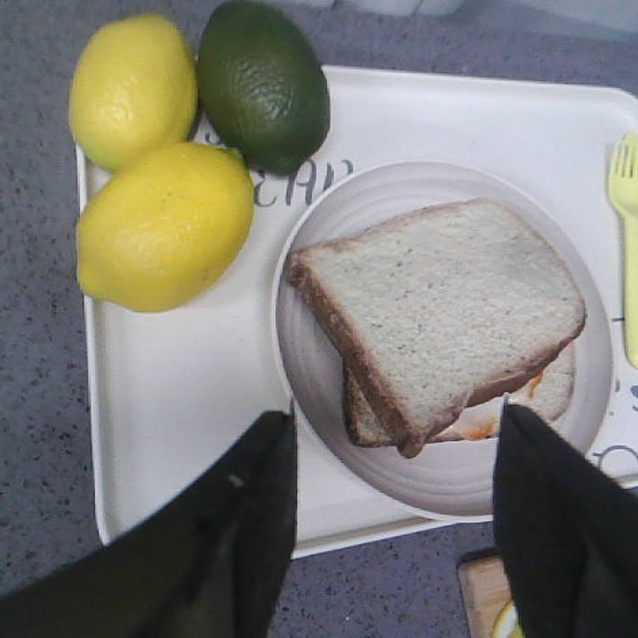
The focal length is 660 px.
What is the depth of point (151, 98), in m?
0.30
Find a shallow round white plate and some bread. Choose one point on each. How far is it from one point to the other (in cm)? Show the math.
Shallow round white plate: pixel (445, 485), depth ~ 34.7 cm
Bread: pixel (445, 304), depth ~ 32.3 cm
Gap across the image ~ 9.4 cm
Depth gap = 34.7 - 32.3 = 2.4 cm
Total distance = sqrt(gap across the image**2 + depth gap**2) = sqrt(9.4**2 + 2.4**2) = 9.7 cm
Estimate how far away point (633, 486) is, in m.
0.38
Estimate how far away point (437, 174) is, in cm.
38.1
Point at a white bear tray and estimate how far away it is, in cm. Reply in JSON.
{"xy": [183, 376], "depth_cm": 31.8}
